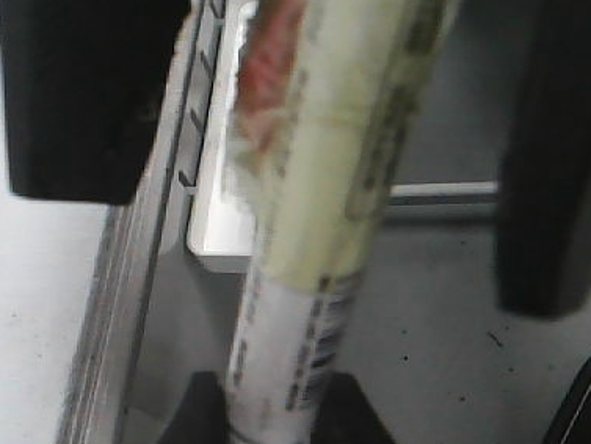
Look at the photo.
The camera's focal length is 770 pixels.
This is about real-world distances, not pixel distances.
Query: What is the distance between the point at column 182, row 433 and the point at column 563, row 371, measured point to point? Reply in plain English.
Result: The real-world distance between the point at column 182, row 433 and the point at column 563, row 371 is approximately 1074 millimeters.
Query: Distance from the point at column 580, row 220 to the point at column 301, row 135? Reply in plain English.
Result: The vector from the point at column 301, row 135 to the point at column 580, row 220 has a length of 30 millimeters.
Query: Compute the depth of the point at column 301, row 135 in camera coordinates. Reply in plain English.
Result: The point at column 301, row 135 appears at a camera distance of 83 millimeters.
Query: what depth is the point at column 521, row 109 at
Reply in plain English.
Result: The camera depth at the point at column 521, row 109 is 72 millimeters.
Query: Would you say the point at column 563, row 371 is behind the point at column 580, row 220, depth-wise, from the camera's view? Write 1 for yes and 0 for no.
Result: 1
